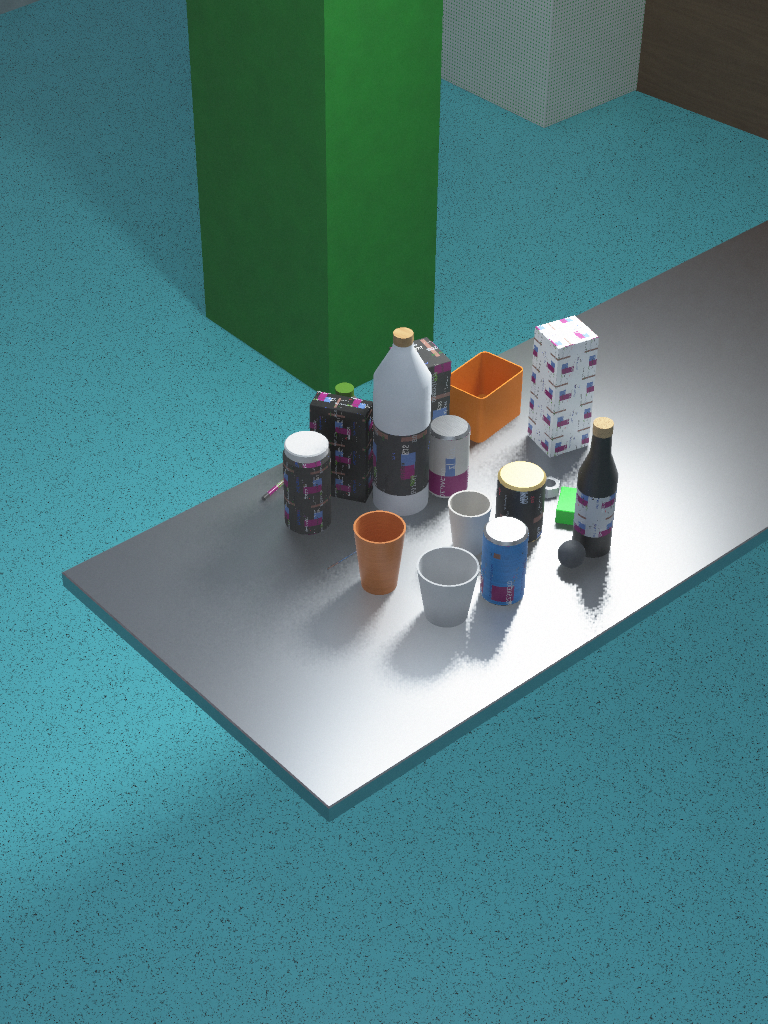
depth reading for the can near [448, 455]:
2.79 m
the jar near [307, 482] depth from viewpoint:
2.71 m
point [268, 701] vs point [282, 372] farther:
Point [282, 372]
